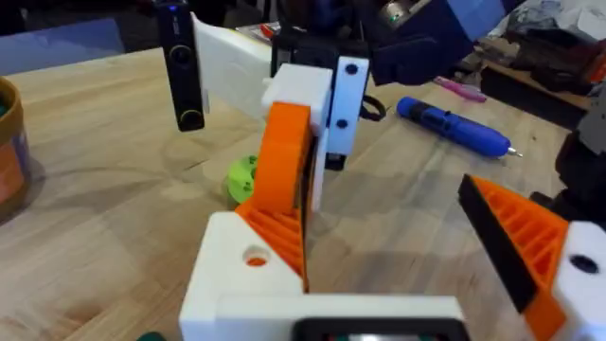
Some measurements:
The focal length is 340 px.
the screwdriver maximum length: 9.6 in
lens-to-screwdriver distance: 23.4 in
